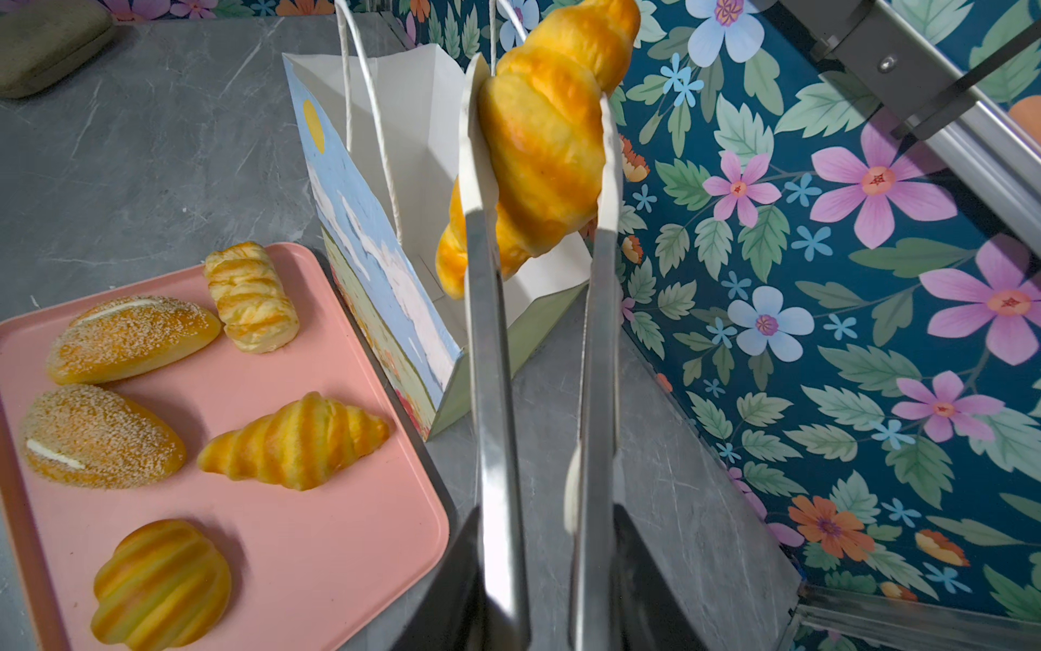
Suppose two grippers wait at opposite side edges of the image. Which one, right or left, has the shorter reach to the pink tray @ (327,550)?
Left

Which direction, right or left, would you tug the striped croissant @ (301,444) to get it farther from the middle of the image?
Left

